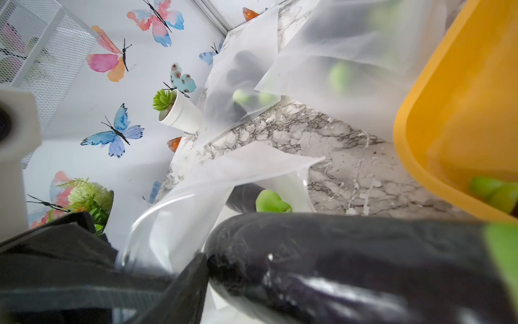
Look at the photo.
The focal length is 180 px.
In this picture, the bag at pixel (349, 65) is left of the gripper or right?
The bag at pixel (349, 65)? right.

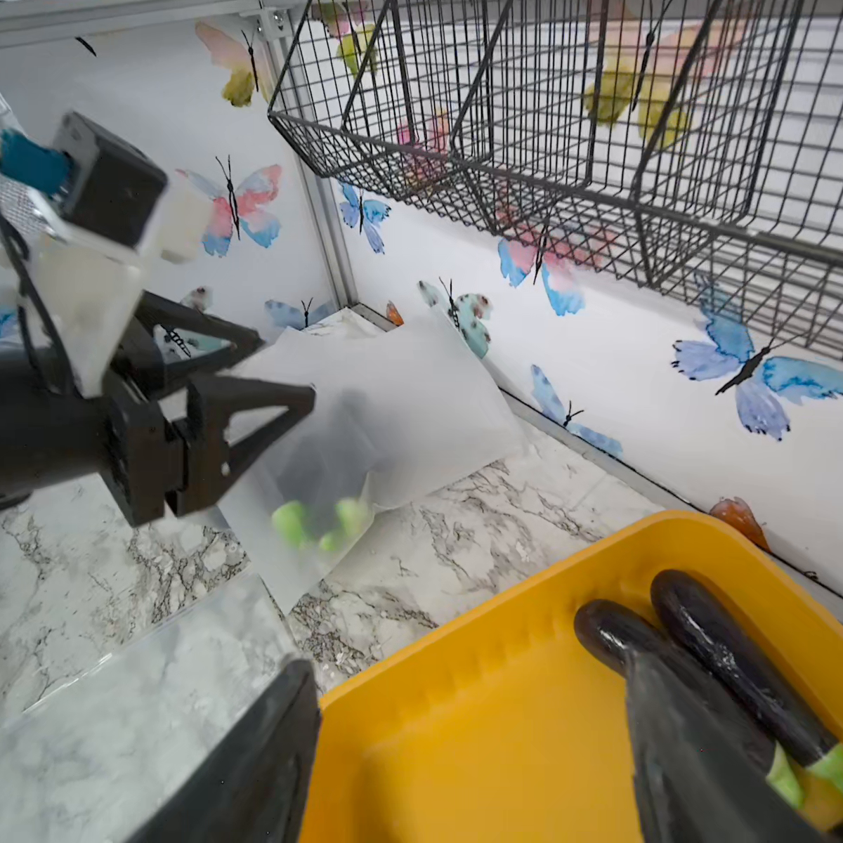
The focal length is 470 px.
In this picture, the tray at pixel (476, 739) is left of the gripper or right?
The tray at pixel (476, 739)? right.

